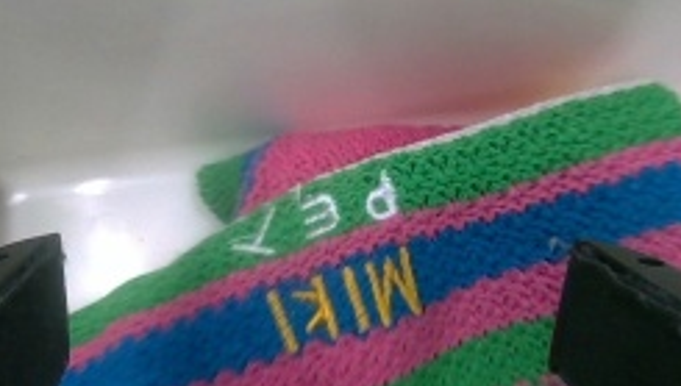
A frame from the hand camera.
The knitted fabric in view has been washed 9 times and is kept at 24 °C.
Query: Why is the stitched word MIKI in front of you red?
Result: The word MIKI isn't red; it is stitched in yellow.
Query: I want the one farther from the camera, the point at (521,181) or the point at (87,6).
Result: the point at (521,181)
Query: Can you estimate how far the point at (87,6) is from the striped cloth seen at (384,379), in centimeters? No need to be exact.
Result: 10 centimetres
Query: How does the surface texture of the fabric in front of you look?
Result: It looks knitted, with a bumpy, ribbed weave.
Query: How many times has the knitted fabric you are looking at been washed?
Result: It has been washed 9 times.
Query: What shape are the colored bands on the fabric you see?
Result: They are long, roughly straight strips running side by side.
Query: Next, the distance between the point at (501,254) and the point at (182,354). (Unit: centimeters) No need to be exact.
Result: 7 centimetres
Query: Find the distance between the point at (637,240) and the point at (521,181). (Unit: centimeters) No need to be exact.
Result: 3 centimetres
